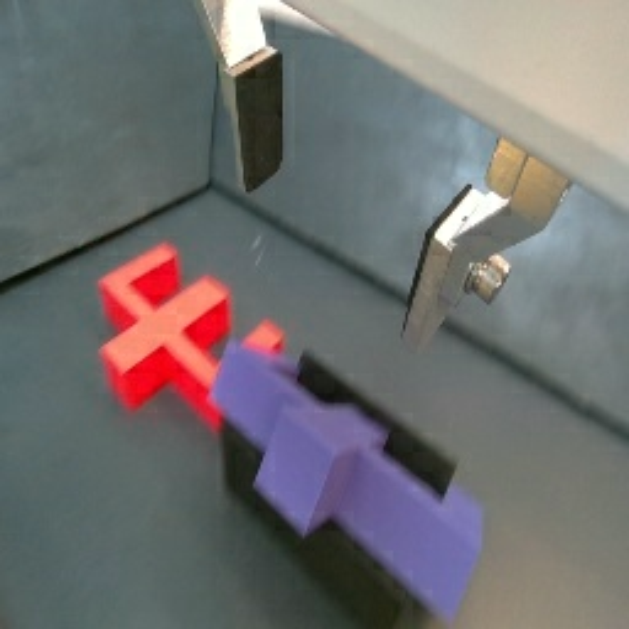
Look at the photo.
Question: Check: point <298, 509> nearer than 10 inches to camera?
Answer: Yep

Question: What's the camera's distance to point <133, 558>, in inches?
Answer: Seen from the camera, point <133, 558> lies at a depth of 8.8 inches.

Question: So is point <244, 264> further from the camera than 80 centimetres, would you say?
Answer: Nope

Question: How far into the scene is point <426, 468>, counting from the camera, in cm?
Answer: From the viewpoint of this photo, point <426, 468> is 24.2 centimetres away.

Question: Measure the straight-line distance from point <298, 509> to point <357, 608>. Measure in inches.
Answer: The straight-line distance between point <298, 509> and point <357, 608> is 2.8 inches.

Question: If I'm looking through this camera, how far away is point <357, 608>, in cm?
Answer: Looking through the camera, point <357, 608> is about 20.4 centimetres away.

